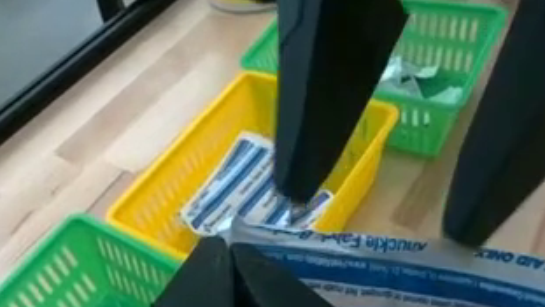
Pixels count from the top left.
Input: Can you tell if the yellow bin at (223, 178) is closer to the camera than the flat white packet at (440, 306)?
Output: no
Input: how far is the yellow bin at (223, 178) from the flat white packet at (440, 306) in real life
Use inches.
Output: 10.3
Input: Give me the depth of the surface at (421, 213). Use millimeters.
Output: 368
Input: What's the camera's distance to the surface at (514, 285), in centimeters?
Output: 12.3
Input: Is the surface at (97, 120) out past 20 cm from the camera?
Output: yes
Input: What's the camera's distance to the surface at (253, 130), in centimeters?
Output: 41.0
